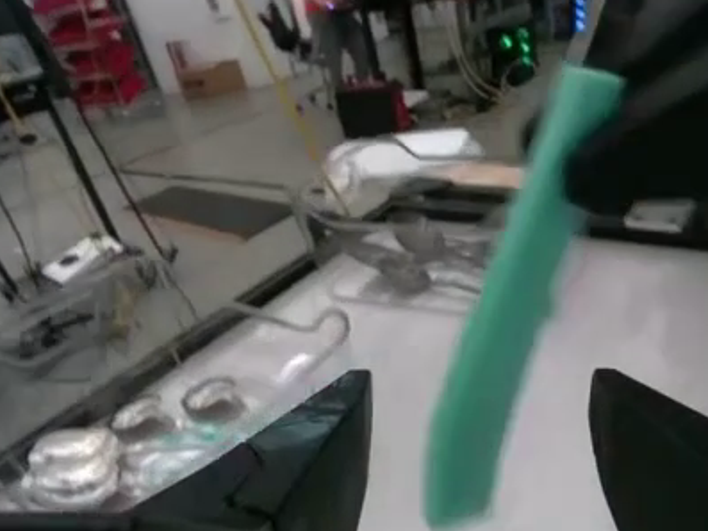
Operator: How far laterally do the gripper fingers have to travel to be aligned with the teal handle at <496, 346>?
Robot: Right by 0.3 cm.
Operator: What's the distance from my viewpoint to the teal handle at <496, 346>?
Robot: 10.2 cm.
